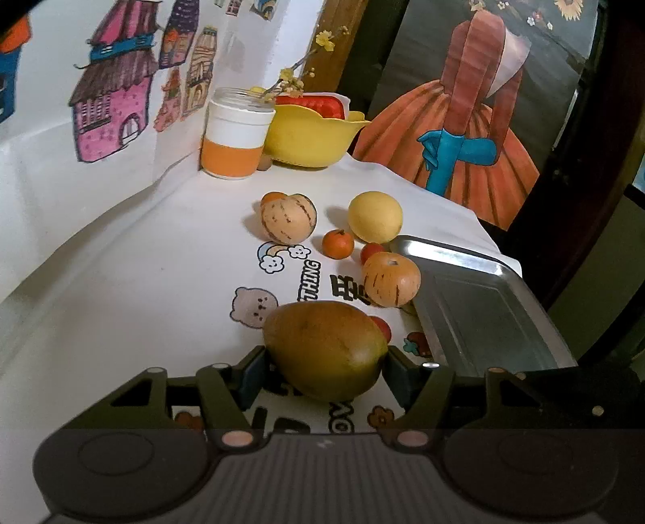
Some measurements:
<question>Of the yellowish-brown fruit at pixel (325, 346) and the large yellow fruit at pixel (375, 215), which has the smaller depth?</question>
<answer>the yellowish-brown fruit</answer>
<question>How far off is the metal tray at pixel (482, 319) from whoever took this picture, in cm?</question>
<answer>26.9 cm</answer>
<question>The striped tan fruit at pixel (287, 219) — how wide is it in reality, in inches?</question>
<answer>1.8 in</answer>
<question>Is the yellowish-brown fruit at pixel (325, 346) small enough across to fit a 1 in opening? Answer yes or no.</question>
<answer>no</answer>
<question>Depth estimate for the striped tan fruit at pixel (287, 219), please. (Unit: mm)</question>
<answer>238 mm</answer>
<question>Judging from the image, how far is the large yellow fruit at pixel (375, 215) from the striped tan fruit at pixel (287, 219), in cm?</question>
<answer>9.6 cm</answer>
